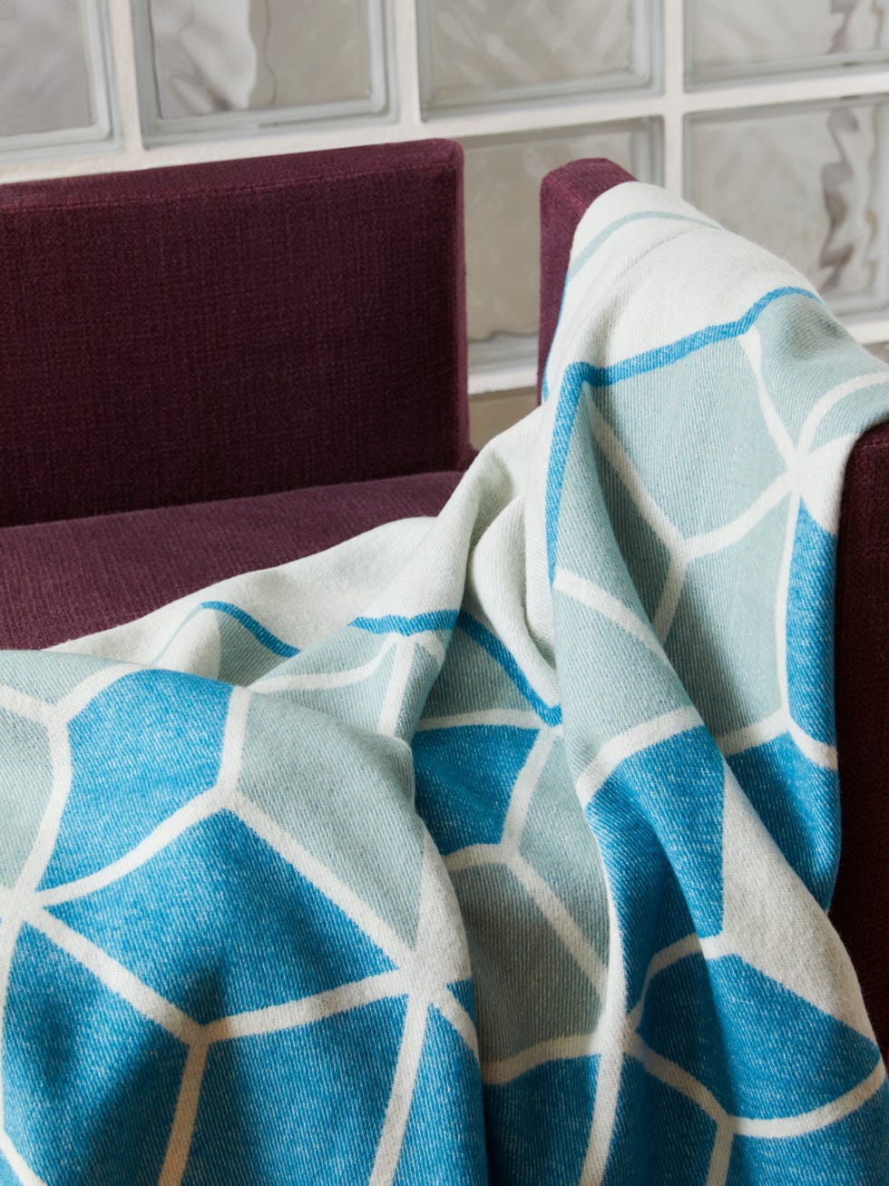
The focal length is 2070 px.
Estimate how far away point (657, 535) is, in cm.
84.3
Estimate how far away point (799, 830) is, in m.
0.794
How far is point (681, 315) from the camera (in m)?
0.849
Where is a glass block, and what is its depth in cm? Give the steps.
Location: (518, 224)
Edges: (473, 364), (580, 127)
Size in pixels = sqrt((580 - 473)^2 + (364 - 127)^2) = 260 px
Physical size: about 19.5 cm
Depth = focal length * physical size / size in pixels = 2070 * 19.5 / 260 = 155.2 cm
